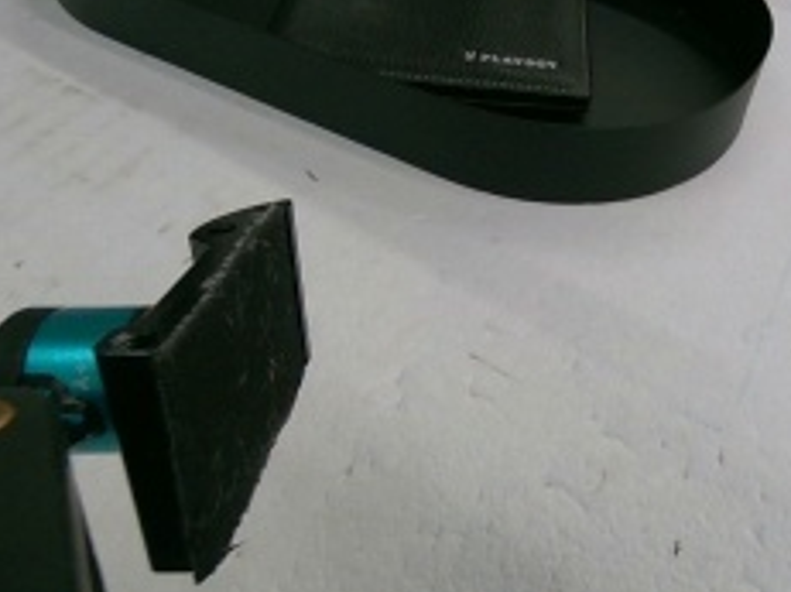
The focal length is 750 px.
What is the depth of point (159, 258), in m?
0.204
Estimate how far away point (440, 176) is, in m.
0.235
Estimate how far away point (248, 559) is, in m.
0.153
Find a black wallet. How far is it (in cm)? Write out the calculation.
Position in the image: (453, 11)
Endpoints: (284, 1), (584, 31)
Span in pixels = √((584 − 284)² + (31 − 1)²) = 301 px
Physical span ≈ 10.9 cm
Distance from the camera = focal length × physical span ÷ span in pixels = 750 × 10.9 ÷ 301 = 27.2 cm
